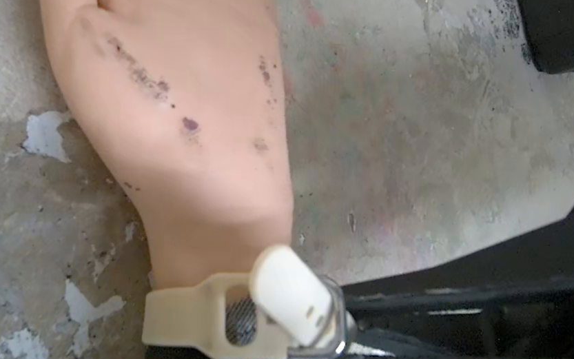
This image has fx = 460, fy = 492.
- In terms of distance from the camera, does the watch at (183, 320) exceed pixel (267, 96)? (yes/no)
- No.
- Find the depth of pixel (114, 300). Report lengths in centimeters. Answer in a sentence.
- The distance between the camera and pixel (114, 300) comes out to 15.3 cm.
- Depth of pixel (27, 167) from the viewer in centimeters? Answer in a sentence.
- Along the camera's viewing axis, pixel (27, 167) is 13.8 cm out.
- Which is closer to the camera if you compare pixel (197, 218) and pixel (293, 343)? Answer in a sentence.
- Between pixel (293, 343) and pixel (197, 218), the nearer to the camera turns out to be pixel (293, 343).
